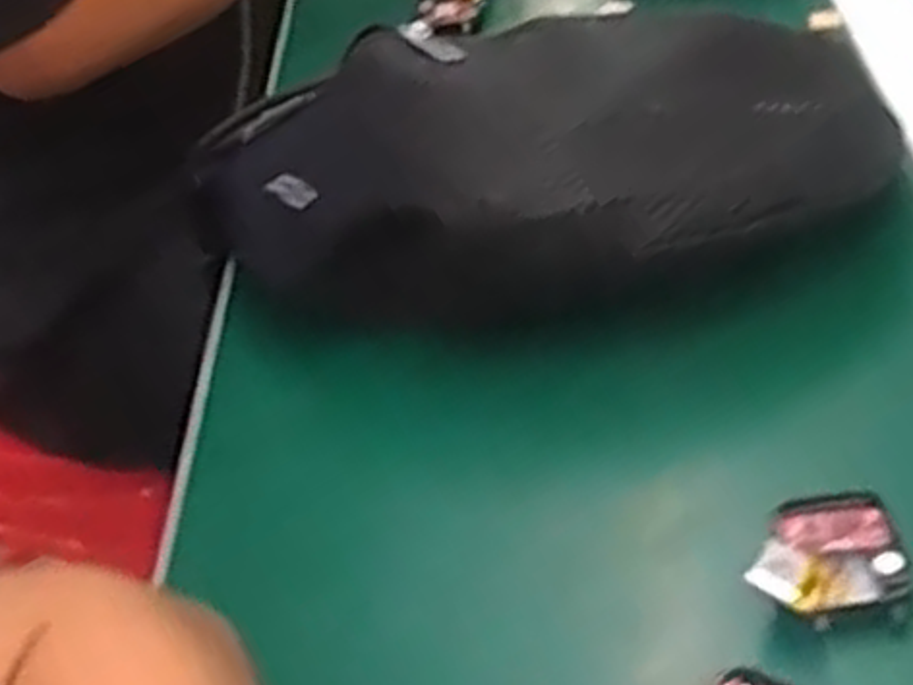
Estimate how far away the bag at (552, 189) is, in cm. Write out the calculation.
Edge pixels: (199, 197), (904, 145)
Real span ≈ 26.8 cm
Span in the image = √((904 − 199)² + (197 − 145)²) = 707 px
Focal length ≈ 1380 px
Distance = focal length × real span ÷ span in the image = 1380 × 26.8 ÷ 707 = 52.3 cm
